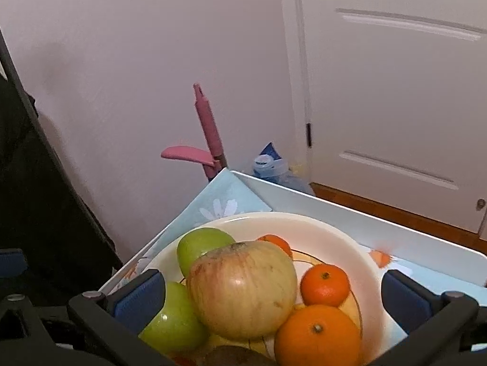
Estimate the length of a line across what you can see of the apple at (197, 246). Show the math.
Real size ≈ 4.3 cm
Edge pixels: (178, 261), (221, 230)
Size in the image = sqrt((221 - 178)^2 + (261 - 230)^2) = 53 px
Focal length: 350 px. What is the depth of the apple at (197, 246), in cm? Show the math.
Depth = focal length * real size / size in the image = 350 * 4.3 / 53 = 28.4 cm
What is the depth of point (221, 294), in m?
0.195
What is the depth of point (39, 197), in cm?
45.6
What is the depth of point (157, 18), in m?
0.727
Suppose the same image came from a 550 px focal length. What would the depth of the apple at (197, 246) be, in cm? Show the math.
Depth = focal length * real size / size in the image = 550 * 4.3 / 53 = 44.6 cm
